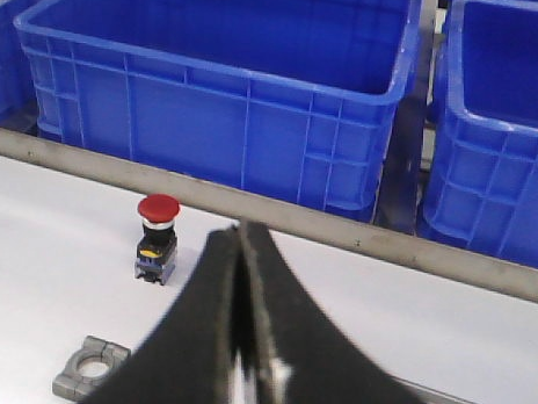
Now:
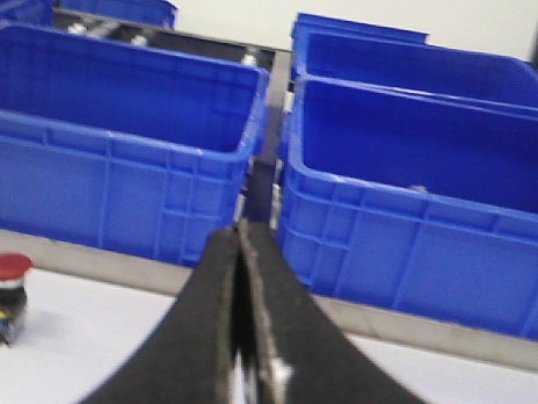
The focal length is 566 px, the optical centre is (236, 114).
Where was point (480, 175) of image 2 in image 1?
out of view
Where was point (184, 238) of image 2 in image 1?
[329, 183]
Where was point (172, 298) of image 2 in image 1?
[314, 240]
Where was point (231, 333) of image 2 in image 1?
on the gripper
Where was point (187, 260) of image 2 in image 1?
[331, 206]
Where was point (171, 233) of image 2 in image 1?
[313, 177]
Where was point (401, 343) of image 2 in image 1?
out of view
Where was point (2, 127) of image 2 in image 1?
[145, 66]
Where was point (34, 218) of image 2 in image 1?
[177, 155]
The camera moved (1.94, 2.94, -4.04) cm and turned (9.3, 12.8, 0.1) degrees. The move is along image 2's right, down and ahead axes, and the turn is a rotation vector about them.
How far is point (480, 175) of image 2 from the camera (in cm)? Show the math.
Same point in image 1: out of view, so can't triangulate
Depth ~ 78.2 cm
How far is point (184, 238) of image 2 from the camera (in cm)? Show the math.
Same point in image 1: (329, 183)
Lens distortion: small
With the camera's turn undone = (329, 183) rotated by (-9.3, -12.8, -0.1) degrees = (203, 278)
Shift in y = 278 - 238 = 40 px
Pixels from centre = 278 - 114 = 164 px
Depth = (focal length * move down - pixels from centre * move ahead) / shift = (566 * 2.94 - 164 * (-4.04)) / 40 = (1664.04 - (-662.56)) / 40 = 2326.6 / 40 = 58.2 cm
